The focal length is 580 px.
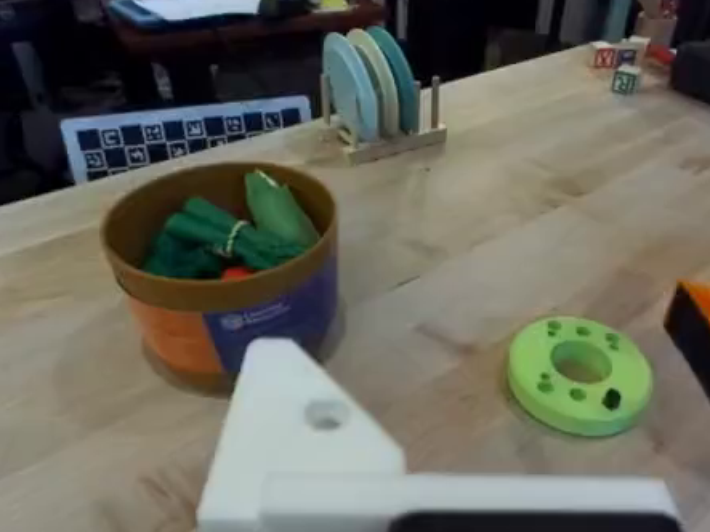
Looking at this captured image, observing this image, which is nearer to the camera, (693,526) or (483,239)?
(693,526)

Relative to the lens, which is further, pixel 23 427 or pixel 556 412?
pixel 23 427

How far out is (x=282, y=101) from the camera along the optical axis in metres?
1.623

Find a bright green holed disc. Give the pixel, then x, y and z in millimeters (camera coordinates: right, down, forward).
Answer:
[579,377], at (147, 73, 370)

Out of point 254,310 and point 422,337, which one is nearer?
point 254,310

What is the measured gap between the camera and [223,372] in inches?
13.96

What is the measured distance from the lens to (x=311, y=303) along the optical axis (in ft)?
1.139

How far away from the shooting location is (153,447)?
0.346 metres

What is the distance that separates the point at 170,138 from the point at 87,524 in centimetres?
139.8

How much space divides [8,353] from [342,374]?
0.227m

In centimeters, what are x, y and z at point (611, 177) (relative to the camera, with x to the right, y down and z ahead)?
(27.0, -9.4, 59.5)

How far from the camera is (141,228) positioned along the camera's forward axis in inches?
15.49

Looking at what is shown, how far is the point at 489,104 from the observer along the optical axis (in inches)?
29.77

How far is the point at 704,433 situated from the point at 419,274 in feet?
0.748

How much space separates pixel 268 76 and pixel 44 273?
1.229 meters

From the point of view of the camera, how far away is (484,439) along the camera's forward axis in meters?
0.340

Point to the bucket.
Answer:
(223, 271)

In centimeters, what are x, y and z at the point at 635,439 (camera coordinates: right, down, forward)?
(16.7, 10.4, 33.5)

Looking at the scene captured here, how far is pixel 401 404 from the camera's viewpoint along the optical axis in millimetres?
364
